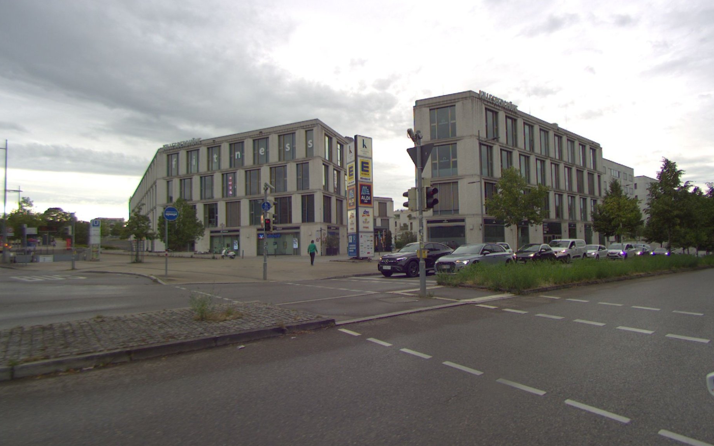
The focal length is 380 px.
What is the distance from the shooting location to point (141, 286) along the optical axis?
12.3 meters

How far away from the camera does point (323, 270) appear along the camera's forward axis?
61.7ft

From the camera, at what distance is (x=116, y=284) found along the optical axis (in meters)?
12.6

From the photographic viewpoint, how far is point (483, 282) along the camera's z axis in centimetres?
1151

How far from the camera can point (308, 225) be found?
47531 millimetres

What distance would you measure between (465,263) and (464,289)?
3.66 m

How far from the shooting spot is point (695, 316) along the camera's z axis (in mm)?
7179

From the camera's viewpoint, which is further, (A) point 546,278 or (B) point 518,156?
(B) point 518,156

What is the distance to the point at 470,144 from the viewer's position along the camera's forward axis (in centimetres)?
3976

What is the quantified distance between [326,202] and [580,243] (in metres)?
29.7

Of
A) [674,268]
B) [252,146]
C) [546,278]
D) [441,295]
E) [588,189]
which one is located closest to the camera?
[441,295]

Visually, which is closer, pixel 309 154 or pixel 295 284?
pixel 295 284

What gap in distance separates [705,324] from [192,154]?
5990cm

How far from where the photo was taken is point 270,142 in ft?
166

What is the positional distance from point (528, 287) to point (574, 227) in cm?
5184

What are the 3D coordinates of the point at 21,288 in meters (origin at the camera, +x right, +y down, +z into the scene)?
(-10.07, 1.88, 11.42)

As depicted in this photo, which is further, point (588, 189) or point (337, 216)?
point (588, 189)

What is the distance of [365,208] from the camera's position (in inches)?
1207

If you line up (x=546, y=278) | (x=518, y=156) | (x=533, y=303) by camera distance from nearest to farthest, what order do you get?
(x=533, y=303), (x=546, y=278), (x=518, y=156)

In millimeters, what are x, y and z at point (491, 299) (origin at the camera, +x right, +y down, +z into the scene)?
(3053, 1683, 8741)

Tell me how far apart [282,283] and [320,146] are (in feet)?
123

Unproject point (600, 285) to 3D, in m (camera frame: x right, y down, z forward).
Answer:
(7.51, 1.87, 11.90)

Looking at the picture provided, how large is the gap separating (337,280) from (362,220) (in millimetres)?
16720
